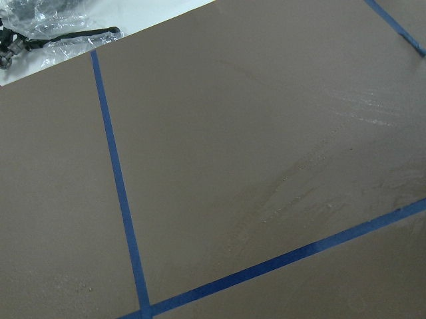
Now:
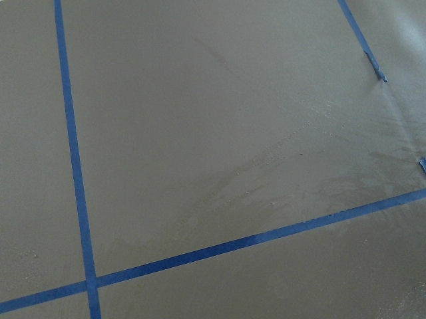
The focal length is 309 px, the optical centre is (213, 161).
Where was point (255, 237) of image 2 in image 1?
[315, 245]
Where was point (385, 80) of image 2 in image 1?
out of view
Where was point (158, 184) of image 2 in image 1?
[202, 202]
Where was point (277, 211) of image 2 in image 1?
[335, 213]
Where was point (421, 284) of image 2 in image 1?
out of view
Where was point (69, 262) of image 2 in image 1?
[123, 293]
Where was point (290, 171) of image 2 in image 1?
[342, 168]
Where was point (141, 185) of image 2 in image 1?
[185, 206]
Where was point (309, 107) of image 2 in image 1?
[349, 99]
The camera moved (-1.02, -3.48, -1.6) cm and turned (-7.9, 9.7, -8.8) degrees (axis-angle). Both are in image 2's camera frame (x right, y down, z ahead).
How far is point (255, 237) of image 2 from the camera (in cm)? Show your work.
Match in image 1: (315, 245)
Lens distortion: small
With the camera's turn undone = (315, 245) rotated by (7.9, -9.7, 8.8) degrees = (248, 208)
Parallax in y = 208 − 237 = -29 px
Pixels from centre = 208 − 161 = 47 px
Depth = (focal length × move down − pixels from centre × move ahead) ÷ parallax = (309 × (-3.48) − 47 × (-1.6)) ÷ (-29) = (-1075.32 − (-75.2)) ÷ (-29) = -1000.12 ÷ (-29) = 34.5 cm
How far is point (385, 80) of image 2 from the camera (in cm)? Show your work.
Match in image 1: out of view, so can't triangulate
Depth ≈ 40.8 cm
